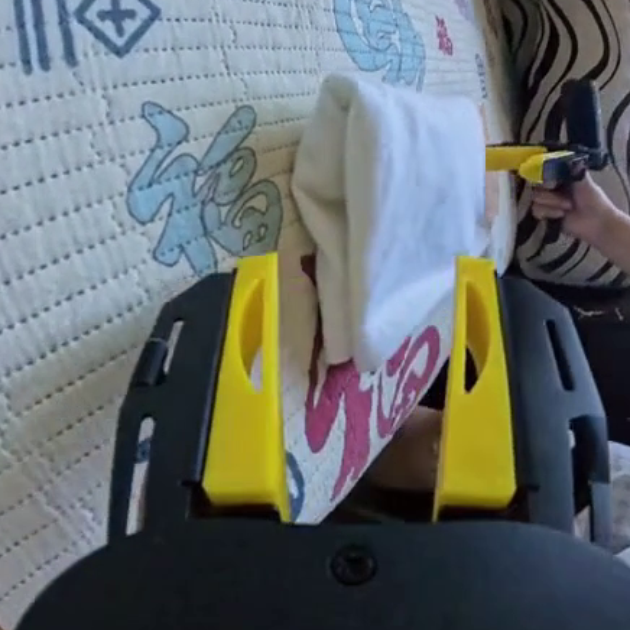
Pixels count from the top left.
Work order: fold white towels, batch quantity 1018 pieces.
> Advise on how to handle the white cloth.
Pinch the fabric gently.
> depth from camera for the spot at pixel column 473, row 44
About 43.7 centimeters
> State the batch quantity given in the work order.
The batch quantity is 1018 pieces.
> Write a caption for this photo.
A gripper with yellow fingers reaches toward a folded white cloth on a patterned quilted cover.
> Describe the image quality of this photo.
The photo is somewhat soft and slightly blurry, but the main objects are still clear.
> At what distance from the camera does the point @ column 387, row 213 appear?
About 18.4 centimeters
